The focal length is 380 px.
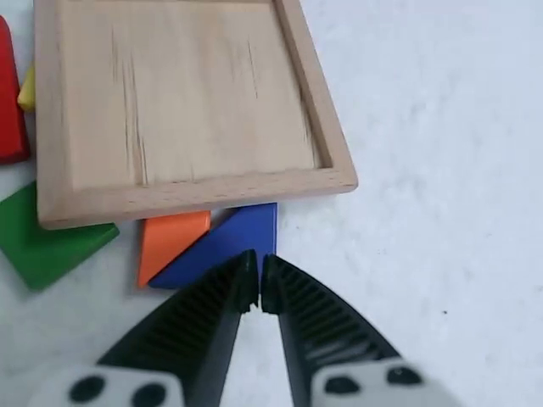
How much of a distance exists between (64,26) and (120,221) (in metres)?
0.095

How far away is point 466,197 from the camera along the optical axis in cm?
18.6

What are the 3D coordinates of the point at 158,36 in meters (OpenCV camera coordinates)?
(-0.056, -0.078, 0.178)

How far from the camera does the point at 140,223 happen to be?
157mm

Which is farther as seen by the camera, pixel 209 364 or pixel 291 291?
pixel 291 291

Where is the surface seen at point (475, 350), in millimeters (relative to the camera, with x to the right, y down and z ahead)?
(83, 62, 163)

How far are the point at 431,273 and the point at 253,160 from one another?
0.094 meters

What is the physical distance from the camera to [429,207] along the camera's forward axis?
0.593ft

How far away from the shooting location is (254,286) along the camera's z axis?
0.129m

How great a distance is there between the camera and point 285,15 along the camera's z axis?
200 millimetres

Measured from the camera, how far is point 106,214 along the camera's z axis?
0.138 metres

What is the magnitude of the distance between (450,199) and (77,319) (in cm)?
16.8

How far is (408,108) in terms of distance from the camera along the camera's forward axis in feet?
0.645

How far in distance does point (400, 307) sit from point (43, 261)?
14.1 cm

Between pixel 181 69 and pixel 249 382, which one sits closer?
pixel 249 382

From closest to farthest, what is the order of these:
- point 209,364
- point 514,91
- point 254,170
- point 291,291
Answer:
point 209,364 → point 291,291 → point 254,170 → point 514,91

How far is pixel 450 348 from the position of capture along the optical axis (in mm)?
161

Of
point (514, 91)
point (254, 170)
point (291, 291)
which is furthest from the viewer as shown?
point (514, 91)

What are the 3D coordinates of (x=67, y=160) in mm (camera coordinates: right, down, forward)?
(-79, -16, 143)

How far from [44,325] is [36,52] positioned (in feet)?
0.361

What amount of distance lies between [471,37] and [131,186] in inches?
7.96

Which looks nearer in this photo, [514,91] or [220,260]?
[220,260]

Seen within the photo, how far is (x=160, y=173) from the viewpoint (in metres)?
0.154
